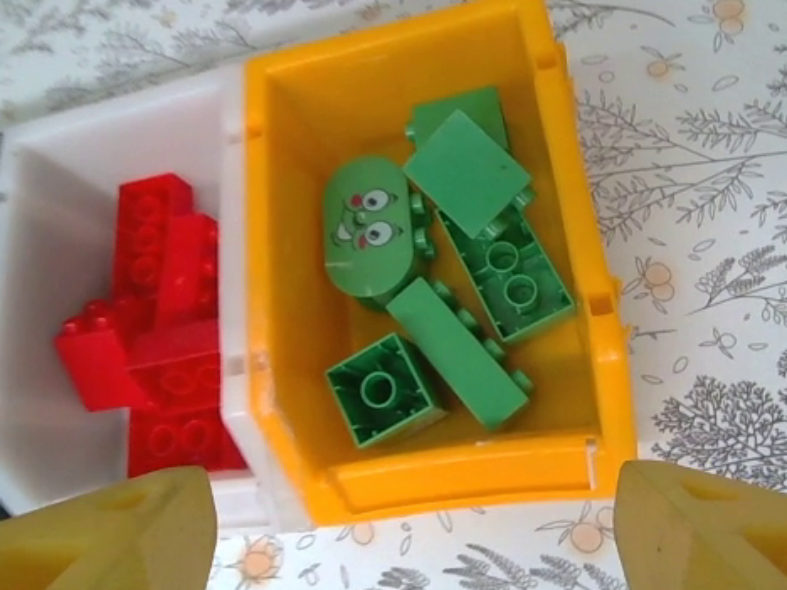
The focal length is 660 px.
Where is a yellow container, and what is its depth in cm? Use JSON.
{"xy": [332, 101], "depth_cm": 27.8}
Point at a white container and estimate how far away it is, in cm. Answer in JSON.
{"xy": [29, 442], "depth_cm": 26.3}
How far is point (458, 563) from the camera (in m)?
0.257
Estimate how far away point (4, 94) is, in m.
0.416
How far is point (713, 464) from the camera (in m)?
0.243
